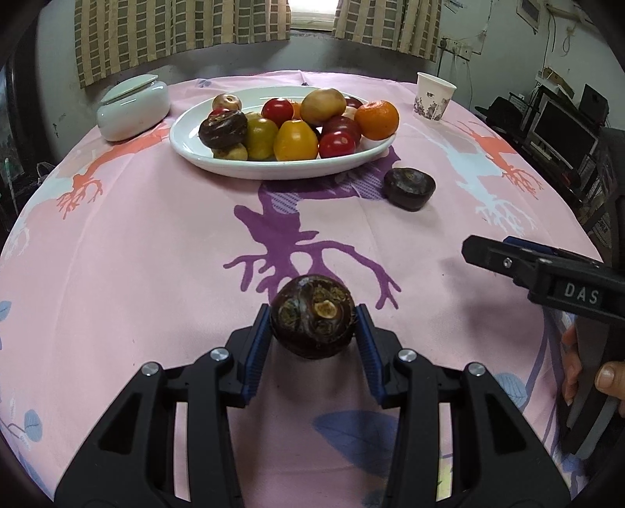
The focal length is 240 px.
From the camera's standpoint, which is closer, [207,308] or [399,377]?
[399,377]

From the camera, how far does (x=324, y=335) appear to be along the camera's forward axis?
10.0 cm

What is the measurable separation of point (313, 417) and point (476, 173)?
320 millimetres

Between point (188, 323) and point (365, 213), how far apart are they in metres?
0.15

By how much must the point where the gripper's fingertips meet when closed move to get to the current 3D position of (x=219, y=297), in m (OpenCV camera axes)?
(-0.055, -0.006, 0.002)

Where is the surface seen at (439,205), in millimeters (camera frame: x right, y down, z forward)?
(120, -40, 202)

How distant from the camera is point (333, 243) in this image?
0.16 m

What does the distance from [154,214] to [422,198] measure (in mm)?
223

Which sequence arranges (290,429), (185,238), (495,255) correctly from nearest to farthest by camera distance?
1. (290,429)
2. (495,255)
3. (185,238)

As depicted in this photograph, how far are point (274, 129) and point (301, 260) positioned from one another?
12.4 centimetres

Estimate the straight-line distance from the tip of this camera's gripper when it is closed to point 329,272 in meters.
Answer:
0.03

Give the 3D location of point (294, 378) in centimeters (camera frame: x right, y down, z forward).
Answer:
(-0.9, 6.6, 10.9)

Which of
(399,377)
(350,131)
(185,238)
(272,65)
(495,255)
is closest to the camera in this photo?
(399,377)

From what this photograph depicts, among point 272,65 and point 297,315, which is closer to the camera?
point 297,315

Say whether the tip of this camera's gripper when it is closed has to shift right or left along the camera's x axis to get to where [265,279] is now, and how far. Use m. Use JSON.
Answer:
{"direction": "left", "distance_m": 0.028}

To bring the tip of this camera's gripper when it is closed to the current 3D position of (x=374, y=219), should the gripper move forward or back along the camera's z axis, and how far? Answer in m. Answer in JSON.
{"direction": "forward", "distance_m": 0.050}

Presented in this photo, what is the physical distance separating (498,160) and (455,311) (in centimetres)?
30.8

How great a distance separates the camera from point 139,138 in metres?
0.26

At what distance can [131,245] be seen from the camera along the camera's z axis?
0.15 meters

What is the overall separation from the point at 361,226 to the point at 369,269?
0.121 ft

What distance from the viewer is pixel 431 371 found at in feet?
0.21

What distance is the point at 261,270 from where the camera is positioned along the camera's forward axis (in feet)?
0.48

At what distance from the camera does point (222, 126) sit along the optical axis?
0.16 metres

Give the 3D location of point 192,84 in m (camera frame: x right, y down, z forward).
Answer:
(-0.272, -0.371, 0.402)

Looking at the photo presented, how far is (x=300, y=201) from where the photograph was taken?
183mm

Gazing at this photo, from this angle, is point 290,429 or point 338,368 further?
point 338,368

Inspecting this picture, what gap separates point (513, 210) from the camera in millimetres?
211
